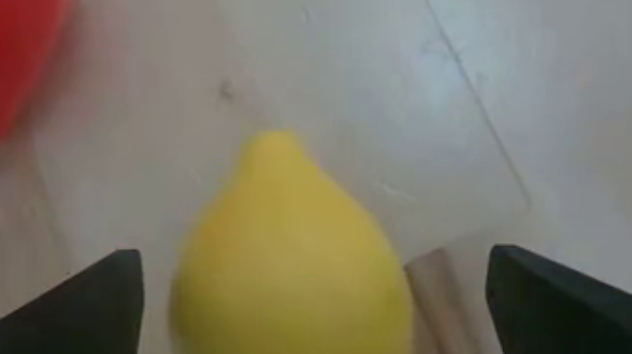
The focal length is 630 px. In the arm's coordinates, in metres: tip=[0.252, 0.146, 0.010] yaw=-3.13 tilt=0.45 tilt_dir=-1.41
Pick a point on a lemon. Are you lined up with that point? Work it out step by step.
Lemon: at (292, 316)
Going straight down, the gripper lands at: (318, 268)
Error right in the image ≈ -0.004 m
Error up in the image ≈ -0.007 m
Image right, in the arm's axes = (cos(yaw), sin(yaw)) = (cos(-3.13), sin(-3.13)) = (-1.000, -0.012)
Image up, in the arm's axes = (-sin(yaw), cos(yaw)) = (0.012, -1.000)
Move = error right × image right + error up × image up = -0.004 × (-1.000, -0.012) + (-0.007) × (0.012, -1.000) = (0.004, 0.007) m
New position = tip + move = (0.252, 0.146) + (0.004, 0.007) = (0.256, 0.153) m
Distance to move = √(0.004² + 0.007²) = 0.008 m
Lined up (within 0.02 m)? 0.008 < 0.02, so yes
